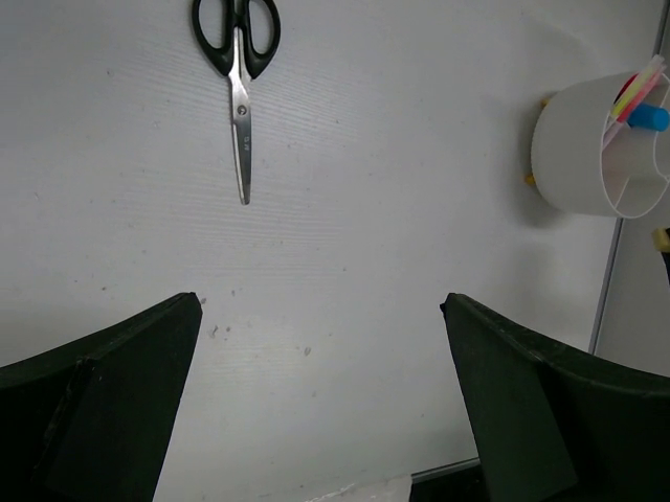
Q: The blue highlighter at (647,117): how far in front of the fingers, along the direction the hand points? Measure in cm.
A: 25.3 centimetres
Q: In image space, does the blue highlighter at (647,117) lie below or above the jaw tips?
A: Above
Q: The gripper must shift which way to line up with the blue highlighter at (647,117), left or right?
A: Right
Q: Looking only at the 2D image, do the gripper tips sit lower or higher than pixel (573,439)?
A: Higher
